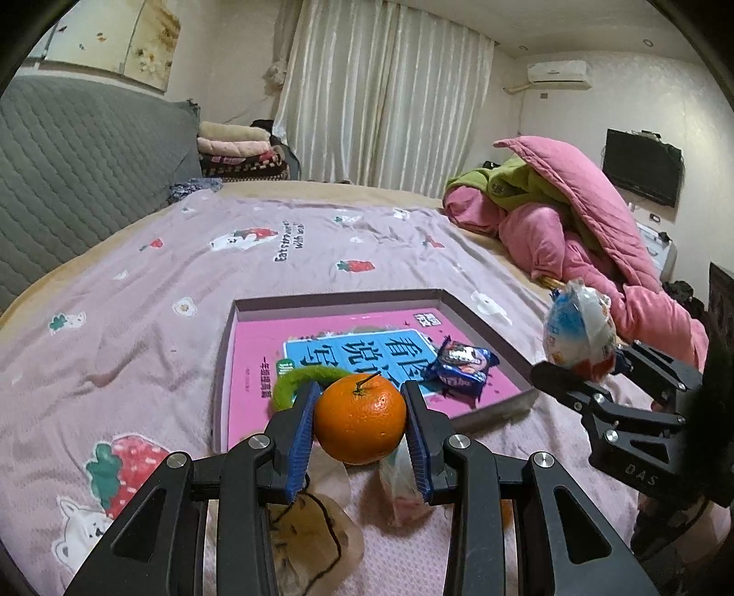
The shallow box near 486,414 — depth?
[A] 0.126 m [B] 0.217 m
B
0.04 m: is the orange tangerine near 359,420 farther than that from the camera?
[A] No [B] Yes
B
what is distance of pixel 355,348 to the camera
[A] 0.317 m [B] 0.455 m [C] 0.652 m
A
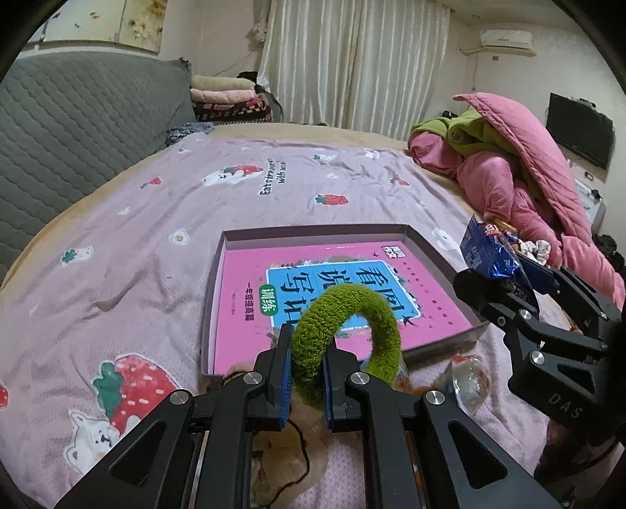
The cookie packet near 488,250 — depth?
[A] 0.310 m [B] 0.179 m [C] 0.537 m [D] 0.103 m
D
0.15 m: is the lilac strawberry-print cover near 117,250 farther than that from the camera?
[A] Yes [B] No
A
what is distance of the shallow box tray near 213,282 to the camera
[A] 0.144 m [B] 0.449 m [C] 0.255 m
C
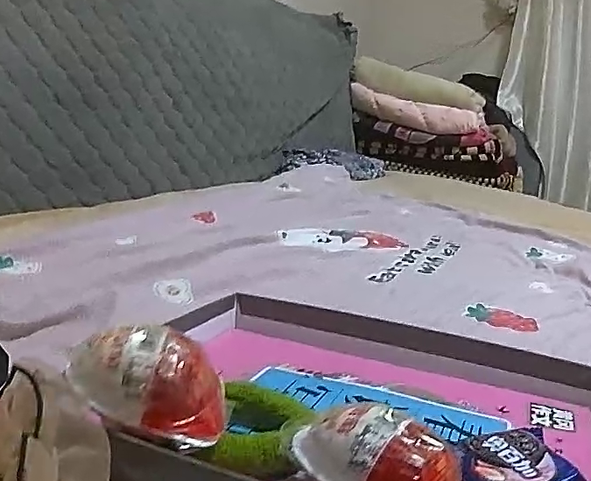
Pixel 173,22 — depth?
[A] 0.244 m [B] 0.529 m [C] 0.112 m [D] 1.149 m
D
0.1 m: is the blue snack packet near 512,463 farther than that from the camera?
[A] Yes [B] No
A
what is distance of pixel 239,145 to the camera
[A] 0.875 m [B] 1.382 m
B
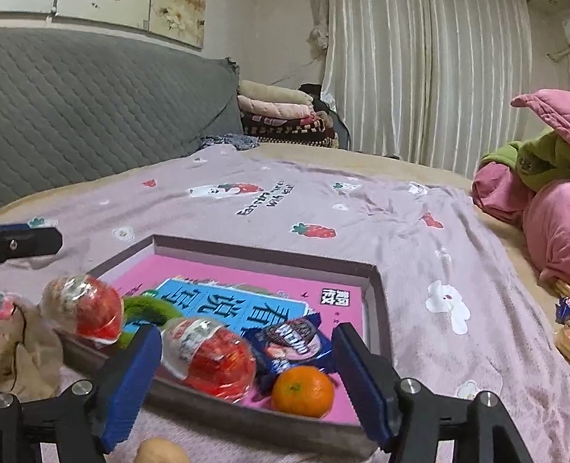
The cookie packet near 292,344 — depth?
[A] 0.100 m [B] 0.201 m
B
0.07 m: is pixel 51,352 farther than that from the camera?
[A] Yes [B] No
A
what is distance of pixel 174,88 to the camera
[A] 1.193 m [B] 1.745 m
A
